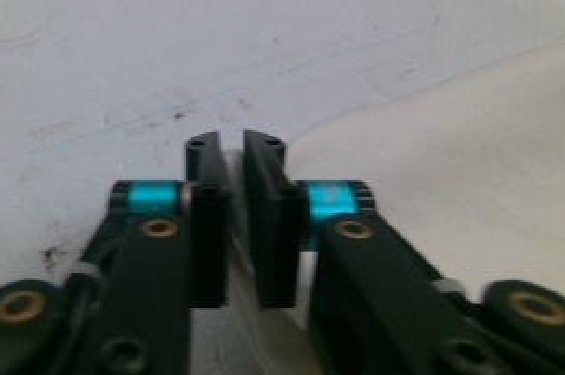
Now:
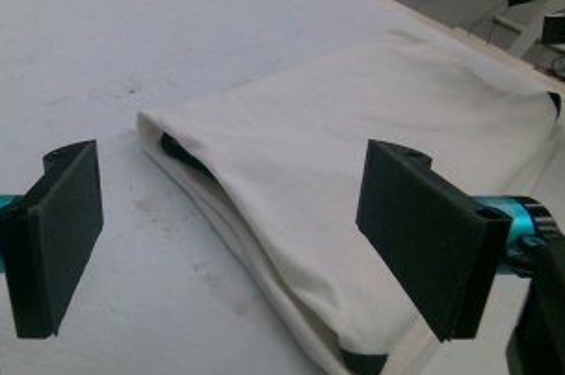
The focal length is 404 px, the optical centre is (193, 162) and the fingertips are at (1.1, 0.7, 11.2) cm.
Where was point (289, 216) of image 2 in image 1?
out of view
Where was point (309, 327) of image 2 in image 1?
out of view
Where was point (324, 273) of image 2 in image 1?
out of view
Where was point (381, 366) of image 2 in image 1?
out of view
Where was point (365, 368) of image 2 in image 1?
out of view
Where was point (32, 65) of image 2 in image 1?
[27, 54]
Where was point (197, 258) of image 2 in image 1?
out of view
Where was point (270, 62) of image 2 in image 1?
[398, 71]
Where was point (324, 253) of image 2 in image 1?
out of view
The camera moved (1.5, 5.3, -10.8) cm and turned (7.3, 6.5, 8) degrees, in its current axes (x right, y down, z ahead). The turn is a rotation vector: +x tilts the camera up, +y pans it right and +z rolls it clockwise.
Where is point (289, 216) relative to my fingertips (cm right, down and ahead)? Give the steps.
Same point in image 1: out of view, so can't triangulate
Depth by eye ~ 21.2 cm
Right of the camera = (x - centre x) * depth / focal length = (289 - 193) * 21.2 / 404 = 5.0 cm
Down from the camera = (y - centre y) * depth / focal length = (216 - 162) * 21.2 / 404 = 2.8 cm
From the fingertips = (right, down, depth) - fingertips = (5.0, 2.8, 21.2) - (1.1, 0.7, 11.2) = (3.9, 2.1, 10.0) cm
Would the fingertips close on that exact spot? no
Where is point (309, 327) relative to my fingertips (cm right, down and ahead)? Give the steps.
Same point in image 1: out of view, so can't triangulate
Depth by eye ~ 17.3 cm
Right of the camera = (x - centre x) * depth / focal length = (309 - 193) * 17.3 / 404 = 5.0 cm
Down from the camera = (y - centre y) * depth / focal length = (327 - 162) * 17.3 / 404 = 7.1 cm
From the fingertips = (right, down, depth) - fingertips = (5.0, 7.1, 17.3) - (1.1, 0.7, 11.2) = (3.9, 6.4, 6.1) cm
Would the fingertips close on that exact spot? no
